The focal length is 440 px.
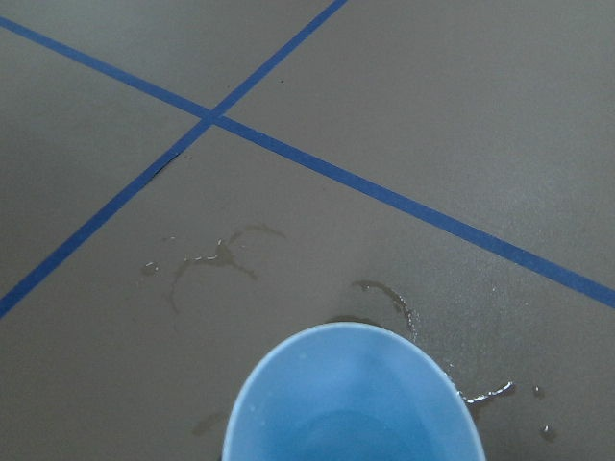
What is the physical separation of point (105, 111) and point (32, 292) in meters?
0.146

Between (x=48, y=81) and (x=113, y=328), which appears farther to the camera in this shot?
(x=48, y=81)

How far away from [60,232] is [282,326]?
150 mm

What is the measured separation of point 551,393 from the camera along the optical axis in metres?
0.199

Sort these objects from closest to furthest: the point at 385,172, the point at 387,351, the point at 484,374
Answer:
the point at 387,351 → the point at 484,374 → the point at 385,172

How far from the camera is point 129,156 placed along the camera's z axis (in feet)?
0.980

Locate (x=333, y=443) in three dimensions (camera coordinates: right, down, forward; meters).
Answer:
(0.010, 0.085, 0.175)

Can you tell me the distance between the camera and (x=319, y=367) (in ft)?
0.506

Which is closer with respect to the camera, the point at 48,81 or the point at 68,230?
the point at 68,230

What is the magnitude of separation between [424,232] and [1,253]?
247 millimetres

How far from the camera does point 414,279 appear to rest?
9.24 inches

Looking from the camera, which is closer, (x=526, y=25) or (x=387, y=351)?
(x=387, y=351)

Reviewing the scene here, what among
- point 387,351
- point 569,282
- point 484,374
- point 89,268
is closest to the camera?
point 387,351

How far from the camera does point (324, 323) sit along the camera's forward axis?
225 mm

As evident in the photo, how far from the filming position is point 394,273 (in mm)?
238

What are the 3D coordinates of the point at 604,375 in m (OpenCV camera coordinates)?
(0.136, 0.067, 0.202)

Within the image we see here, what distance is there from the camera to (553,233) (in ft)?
0.804

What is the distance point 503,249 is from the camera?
24.1cm

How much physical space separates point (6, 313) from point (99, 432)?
0.090m

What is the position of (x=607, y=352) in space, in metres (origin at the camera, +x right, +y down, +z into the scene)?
(0.141, 0.058, 0.207)

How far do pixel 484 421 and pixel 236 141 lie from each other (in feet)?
0.716

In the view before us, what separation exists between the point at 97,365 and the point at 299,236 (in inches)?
4.84

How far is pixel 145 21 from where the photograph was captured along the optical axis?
1.275 ft
